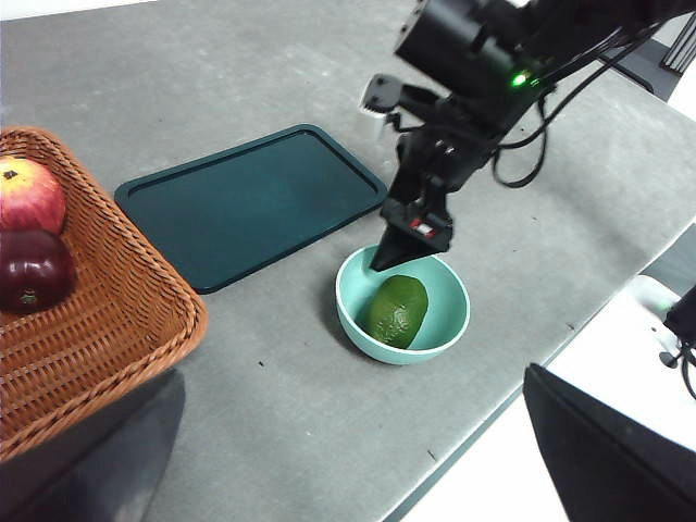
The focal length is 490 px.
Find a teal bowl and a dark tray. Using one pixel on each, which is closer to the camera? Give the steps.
Teal bowl: pixel (446, 320), depth ≈ 44.6 cm
Dark tray: pixel (225, 212), depth ≈ 51.9 cm
Depths: 44.6 < 51.9
Closer to the camera: teal bowl
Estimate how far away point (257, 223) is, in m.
0.519
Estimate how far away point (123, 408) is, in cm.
10.0
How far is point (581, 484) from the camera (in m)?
0.097
